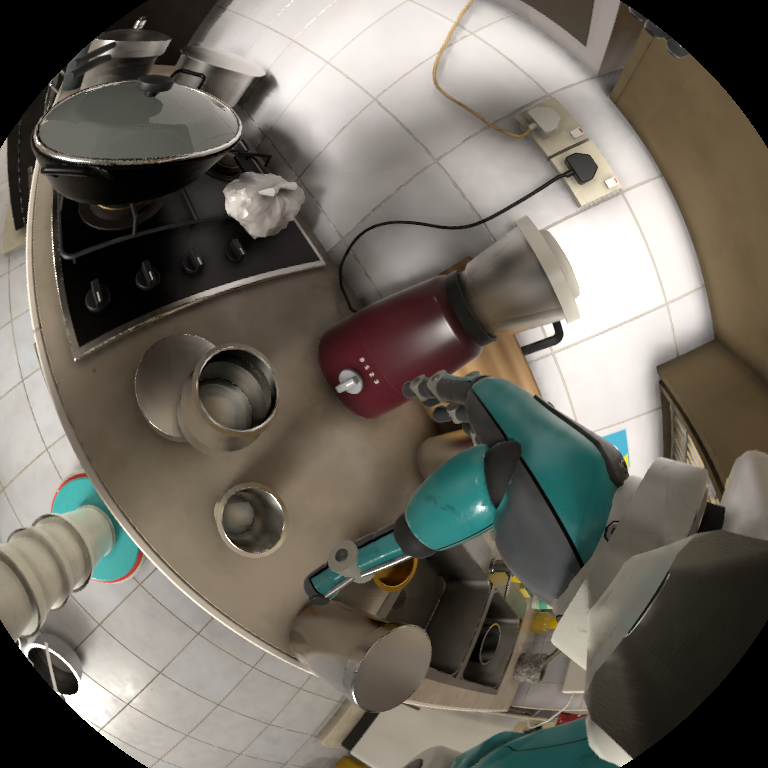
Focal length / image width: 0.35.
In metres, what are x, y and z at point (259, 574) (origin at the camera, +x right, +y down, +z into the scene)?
(-0.150, 0.229, 0.246)

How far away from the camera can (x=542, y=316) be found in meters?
0.27

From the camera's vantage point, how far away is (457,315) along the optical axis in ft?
1.03

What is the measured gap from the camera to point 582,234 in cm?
30.4

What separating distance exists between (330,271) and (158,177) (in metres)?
0.40

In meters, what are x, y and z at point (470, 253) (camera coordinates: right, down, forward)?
(0.149, -0.225, 0.415)

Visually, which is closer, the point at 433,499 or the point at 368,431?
the point at 433,499

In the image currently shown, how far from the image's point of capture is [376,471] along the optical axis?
44.1 centimetres

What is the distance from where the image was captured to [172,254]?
27.3 centimetres

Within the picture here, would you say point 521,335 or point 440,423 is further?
point 440,423

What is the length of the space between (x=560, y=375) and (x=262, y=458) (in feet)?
1.68

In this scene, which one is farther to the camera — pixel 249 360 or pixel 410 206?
pixel 410 206

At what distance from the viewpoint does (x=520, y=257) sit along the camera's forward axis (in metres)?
0.24

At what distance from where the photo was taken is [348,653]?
0.17m

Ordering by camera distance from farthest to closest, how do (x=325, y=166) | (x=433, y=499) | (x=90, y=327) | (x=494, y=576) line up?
(x=494, y=576), (x=325, y=166), (x=90, y=327), (x=433, y=499)

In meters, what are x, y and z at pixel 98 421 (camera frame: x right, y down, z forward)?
(-0.303, 0.040, 0.171)

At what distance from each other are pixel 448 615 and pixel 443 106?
117.1 centimetres

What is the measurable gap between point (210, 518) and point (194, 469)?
0.191 ft

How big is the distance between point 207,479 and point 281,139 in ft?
2.37

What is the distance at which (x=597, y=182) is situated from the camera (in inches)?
9.16

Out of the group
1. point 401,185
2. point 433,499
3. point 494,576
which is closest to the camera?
point 433,499

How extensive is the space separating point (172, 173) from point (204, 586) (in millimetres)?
447

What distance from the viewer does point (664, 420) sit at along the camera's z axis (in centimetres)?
33.3
